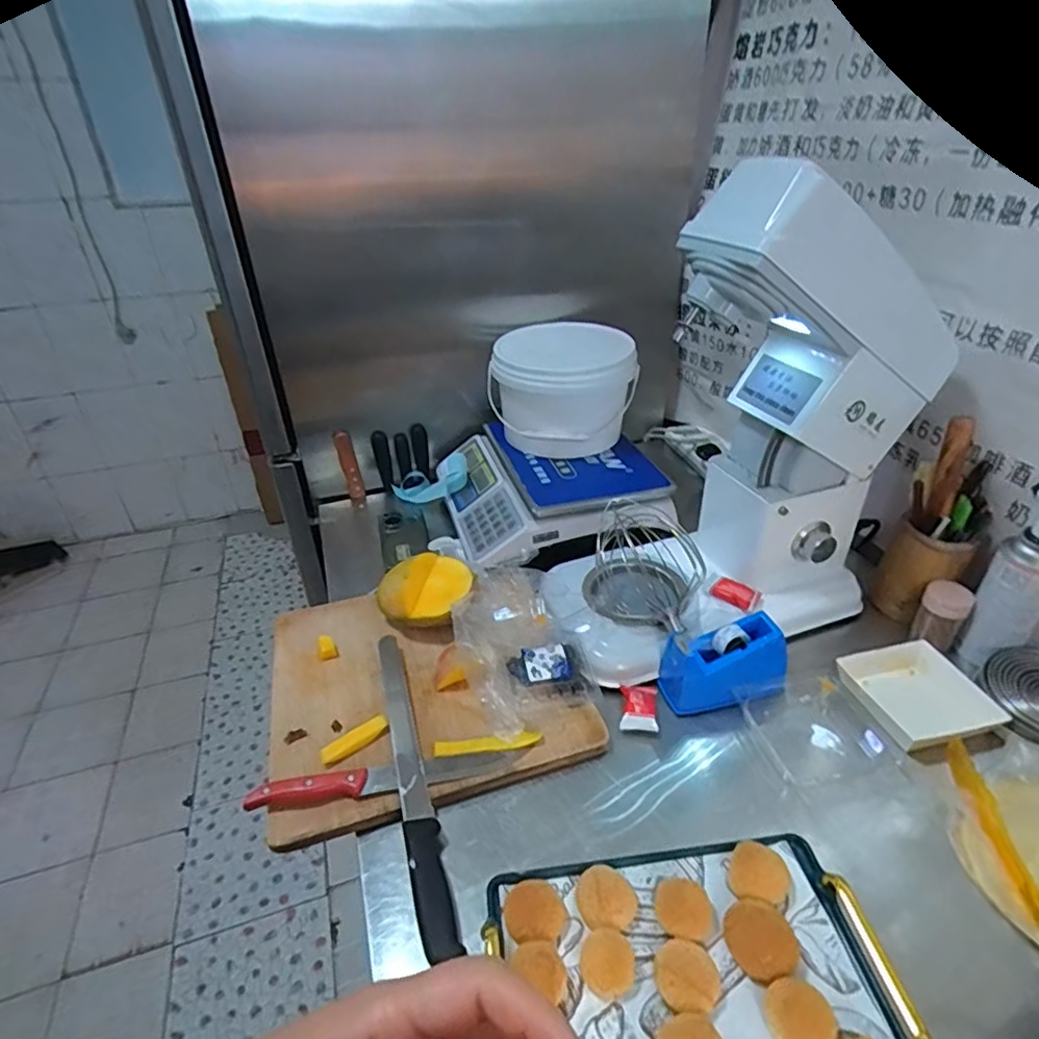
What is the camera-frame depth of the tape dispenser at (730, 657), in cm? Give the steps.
Edges: (657, 685), (787, 649)
Real size parallel to the image plane ≈ 15.8 cm
Size in the image = √((787 − 657)² + (685 − 649)²) = 135 px
Focal length ≈ 600 px
Distance from the camera = focal length × real size / size in the image = 600 × 15.8 / 135 = 70.2 cm
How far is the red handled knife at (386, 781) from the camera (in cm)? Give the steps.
Edges: (243, 803), (517, 755)
Real size parallel to the image plane ≈ 28.4 cm
Size in the image = √((517 − 243)² + (803 − 755)²) = 278 px
Distance from the camera = focal length × real size / size in the image = 600 × 28.4 / 278 = 61.3 cm
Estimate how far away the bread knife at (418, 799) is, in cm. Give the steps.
Edges: (381, 638), (445, 962)
Real size parallel to the image plane ≈ 34.6 cm
Size in the image = √((445 − 381)² + (962 − 638)²) = 330 px
Distance from the camera = focal length × real size / size in the image = 600 × 34.6 / 330 = 62.9 cm
